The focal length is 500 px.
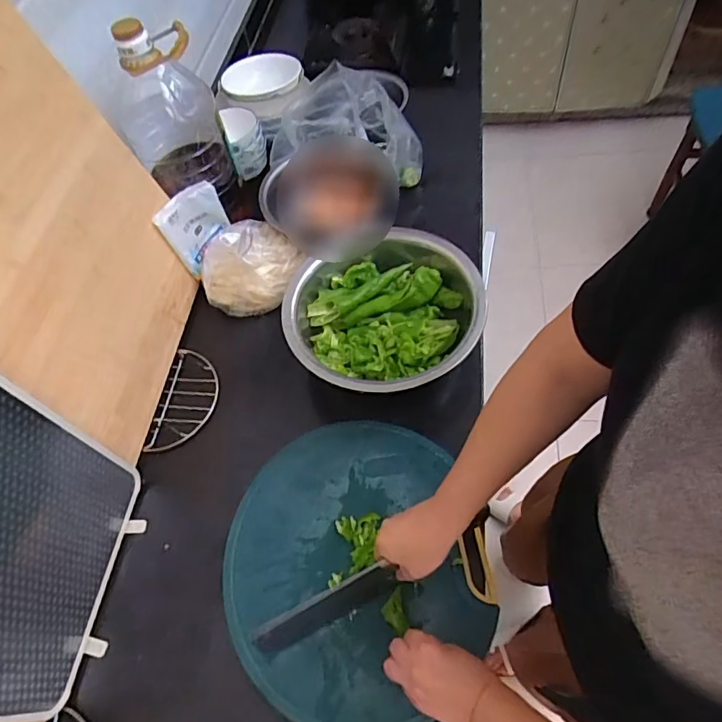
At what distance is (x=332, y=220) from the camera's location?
940 mm

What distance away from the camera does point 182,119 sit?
785mm

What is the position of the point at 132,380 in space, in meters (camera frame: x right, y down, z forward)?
(-0.329, 0.028, 0.725)

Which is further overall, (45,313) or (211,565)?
(211,565)

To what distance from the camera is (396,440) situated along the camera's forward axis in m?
0.692

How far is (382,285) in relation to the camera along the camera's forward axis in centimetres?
79.9

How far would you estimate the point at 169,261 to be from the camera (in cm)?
81.8

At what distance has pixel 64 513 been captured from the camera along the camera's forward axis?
22.64 inches

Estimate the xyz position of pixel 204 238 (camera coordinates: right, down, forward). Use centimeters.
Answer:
(-26.9, -21.0, 86.6)

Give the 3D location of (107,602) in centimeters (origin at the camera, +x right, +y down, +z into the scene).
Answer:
(-32.2, 30.7, 64.1)

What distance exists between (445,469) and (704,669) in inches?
16.41

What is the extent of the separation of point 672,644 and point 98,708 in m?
0.605

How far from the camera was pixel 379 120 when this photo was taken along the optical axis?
934mm

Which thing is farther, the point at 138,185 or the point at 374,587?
the point at 138,185

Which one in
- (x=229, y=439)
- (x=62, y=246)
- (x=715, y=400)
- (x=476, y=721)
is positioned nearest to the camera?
(x=715, y=400)

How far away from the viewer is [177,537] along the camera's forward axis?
2.220 feet

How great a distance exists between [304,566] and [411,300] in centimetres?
40.8

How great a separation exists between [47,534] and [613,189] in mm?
1912

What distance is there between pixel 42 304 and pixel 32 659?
393 millimetres

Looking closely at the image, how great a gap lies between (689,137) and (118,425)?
1.809 m

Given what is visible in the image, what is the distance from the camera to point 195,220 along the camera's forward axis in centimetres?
84.6

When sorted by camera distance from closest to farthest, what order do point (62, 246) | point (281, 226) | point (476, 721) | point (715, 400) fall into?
point (715, 400) < point (476, 721) < point (62, 246) < point (281, 226)

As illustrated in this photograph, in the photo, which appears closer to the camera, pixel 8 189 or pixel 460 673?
pixel 460 673
